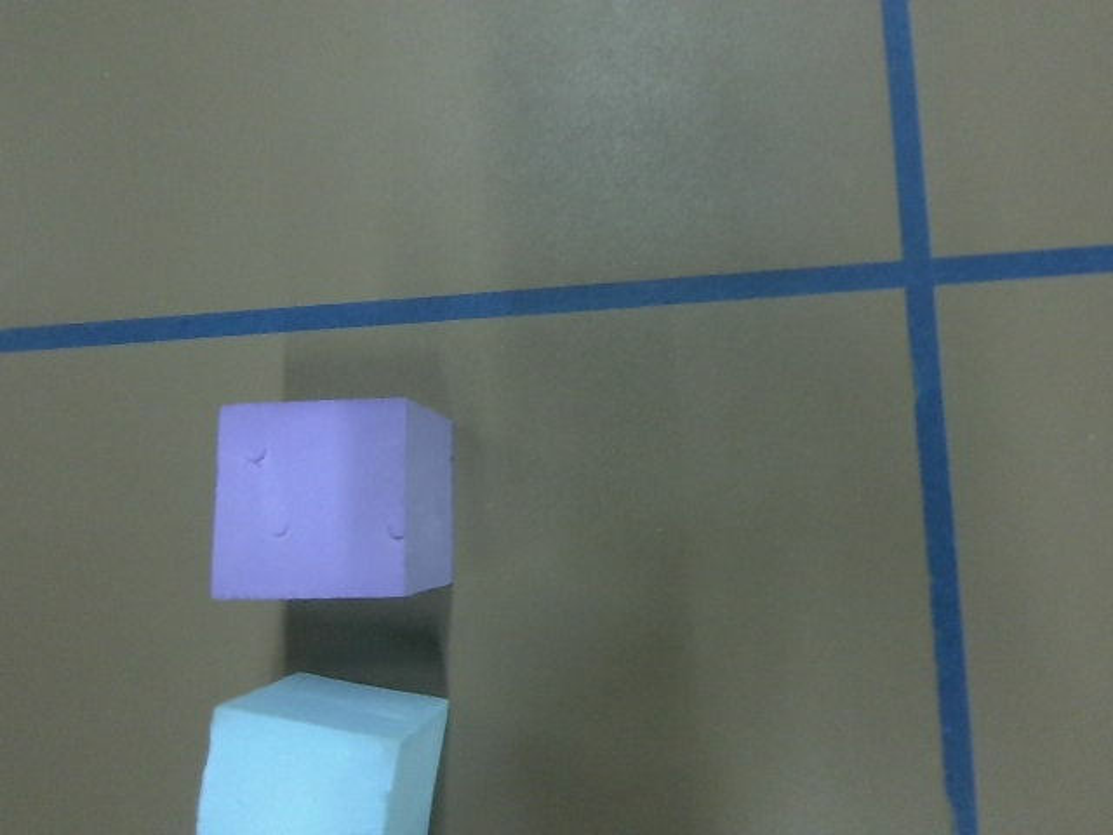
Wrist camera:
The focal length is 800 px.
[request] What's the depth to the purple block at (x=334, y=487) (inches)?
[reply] about 9.7 in
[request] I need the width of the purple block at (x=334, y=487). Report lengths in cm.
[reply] about 7.9 cm
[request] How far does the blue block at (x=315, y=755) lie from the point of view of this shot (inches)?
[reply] about 9.3 in
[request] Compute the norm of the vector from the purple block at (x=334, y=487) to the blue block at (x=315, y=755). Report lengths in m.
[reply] about 0.079 m
